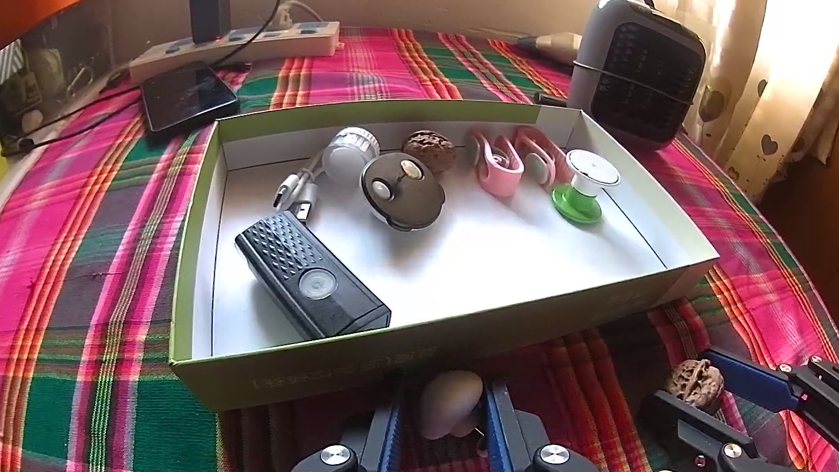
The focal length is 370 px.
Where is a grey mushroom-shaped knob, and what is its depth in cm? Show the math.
Location: (447, 403)
Endpoints: (419, 405), (478, 405)
Apparent size = 478 - 419 = 59 px
Actual size ≈ 1.8 cm
Distance from the camera = focal length × actual size / apparent size = 370 × 1.8 / 59 = 11.3 cm
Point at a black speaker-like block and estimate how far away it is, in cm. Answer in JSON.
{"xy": [313, 276], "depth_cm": 12.2}
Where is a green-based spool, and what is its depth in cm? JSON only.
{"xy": [580, 186], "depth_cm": 19.3}
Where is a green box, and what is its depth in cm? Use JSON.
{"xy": [321, 371], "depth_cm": 10.7}
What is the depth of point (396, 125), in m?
0.203
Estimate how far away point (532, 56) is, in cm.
44.1
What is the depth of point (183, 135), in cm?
20.5
